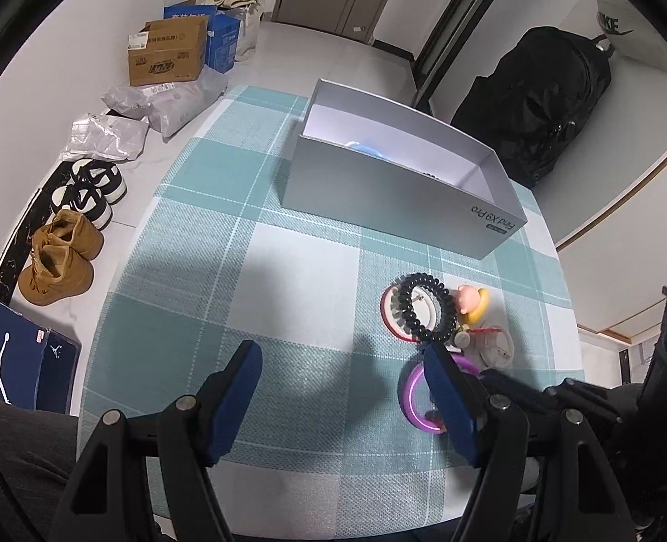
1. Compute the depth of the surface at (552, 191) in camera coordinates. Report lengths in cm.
About 42.4 centimeters
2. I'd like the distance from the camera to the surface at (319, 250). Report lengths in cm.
About 18.5 centimeters
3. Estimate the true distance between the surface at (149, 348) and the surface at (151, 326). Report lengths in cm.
About 1.3 centimeters
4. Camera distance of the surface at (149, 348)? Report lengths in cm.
About 12.3 centimeters
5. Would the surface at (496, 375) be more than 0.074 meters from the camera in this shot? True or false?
True
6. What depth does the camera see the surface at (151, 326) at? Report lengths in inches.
About 5.1 inches
